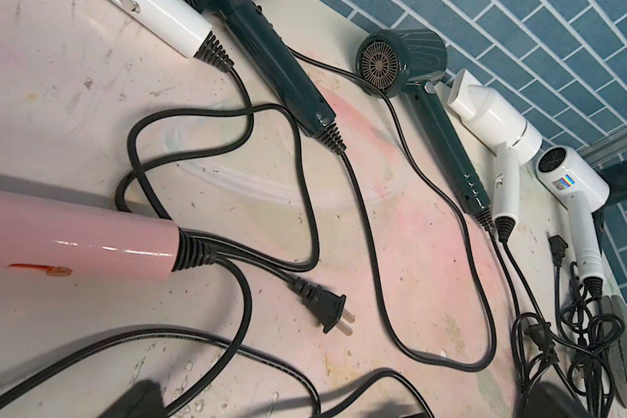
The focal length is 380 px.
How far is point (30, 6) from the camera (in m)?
0.253
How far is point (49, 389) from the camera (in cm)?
17.7
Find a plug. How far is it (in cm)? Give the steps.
Position in the image: (323, 301)
Edge pixels: (311, 283), (350, 334)
Apparent span = sqrt((350 - 311)^2 + (334 - 283)^2) = 64 px
True span ≈ 4.5 cm
Distance from the camera = focal length * true span / apparent span = 380 * 4.5 / 64 = 26.7 cm
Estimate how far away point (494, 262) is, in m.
0.463
